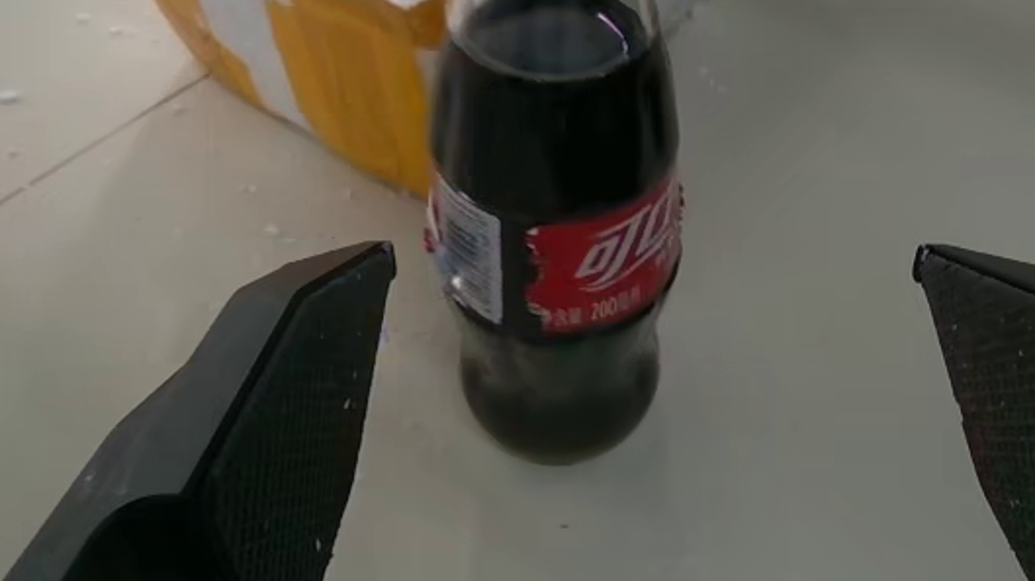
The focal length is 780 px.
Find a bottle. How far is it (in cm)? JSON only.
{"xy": [556, 134], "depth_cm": 13.9}
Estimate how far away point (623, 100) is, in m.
0.141
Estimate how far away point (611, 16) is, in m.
0.137
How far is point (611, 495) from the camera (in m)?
0.217
